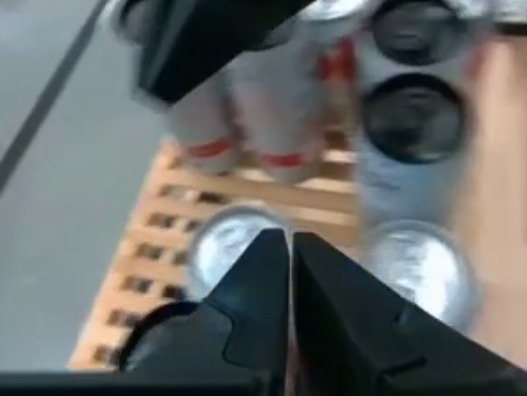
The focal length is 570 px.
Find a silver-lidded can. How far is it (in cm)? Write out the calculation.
Pixel: (417, 261)
Opposite edges: (371, 231), (480, 299)
Apparent span = √((480 - 371)² + (299 - 231)²) = 128 px
True span ≈ 5.6 cm
Distance = focal length · true span / apparent span = 570 · 5.6 / 128 = 24.9 cm
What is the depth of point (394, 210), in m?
0.286
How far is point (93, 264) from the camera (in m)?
1.588
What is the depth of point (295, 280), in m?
0.090
